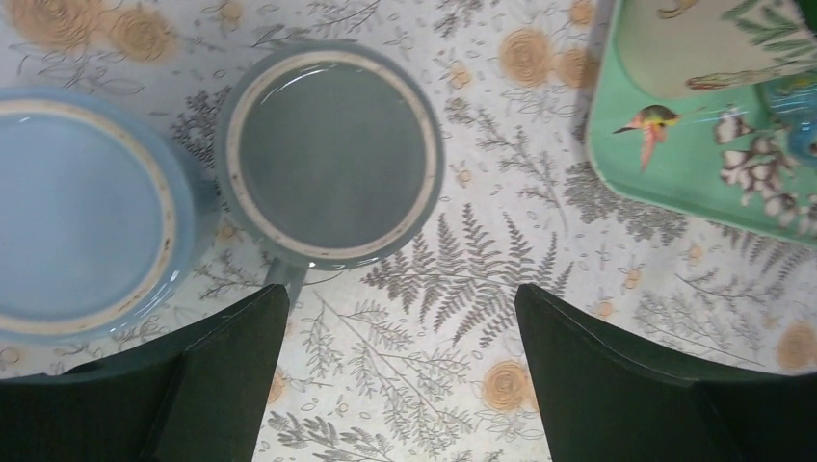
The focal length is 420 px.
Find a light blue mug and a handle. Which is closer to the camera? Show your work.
Light blue mug: at (109, 204), depth ≈ 16.1 cm
Handle: at (284, 274), depth ≈ 25.8 cm
Depths: 16.1 < 25.8
Answer: light blue mug
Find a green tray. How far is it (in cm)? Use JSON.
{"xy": [733, 182], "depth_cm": 33.6}
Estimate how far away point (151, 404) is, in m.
0.070
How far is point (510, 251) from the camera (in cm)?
29.9
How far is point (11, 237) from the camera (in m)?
0.154
